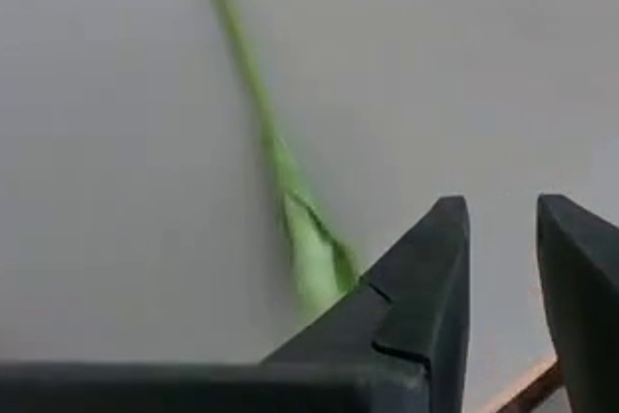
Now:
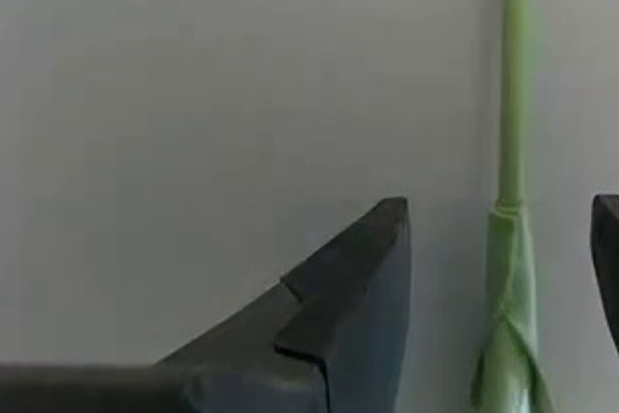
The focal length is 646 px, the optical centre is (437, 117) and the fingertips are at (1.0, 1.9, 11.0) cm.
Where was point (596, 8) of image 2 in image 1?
[287, 13]
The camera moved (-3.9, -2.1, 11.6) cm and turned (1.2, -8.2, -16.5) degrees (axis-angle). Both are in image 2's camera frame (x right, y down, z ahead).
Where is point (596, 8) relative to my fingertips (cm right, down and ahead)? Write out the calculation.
Match in image 1: (287, 13)
Lens distortion: small
Without the rotation = (287, 13) rotated by (-1.2, 8.2, 16.5) degrees = (414, 4)
Disparity in x = 414 − 596 = -182 px
Pixels from centre = 414 − 437 = -23 px
Depth = (focal length × move right − pixels from centre × move ahead) / disparity = (646 × (-3.9) − (-23) × 11.6) / (-182) = (-2519.4 − (-266.8)) / (-182) = -2252.6 / (-182) = 12.4 cm
Right of the camera = (x − centre x) × depth / focal length = (596 − 437) × 12.4 / 646 = 3.1 cm
Down from the camera = (y − centre y) × depth / focal length = (8 − 117) × 12.4 / 646 = -2.1 cm
From the fingertips = (right, down, depth) − fingertips = (3.1, -2.1, 12.4) − (1.0, 1.9, 11.0) = (2.1, -4.0, 1.4) cm
Would the fingertips close on that exact spot? no
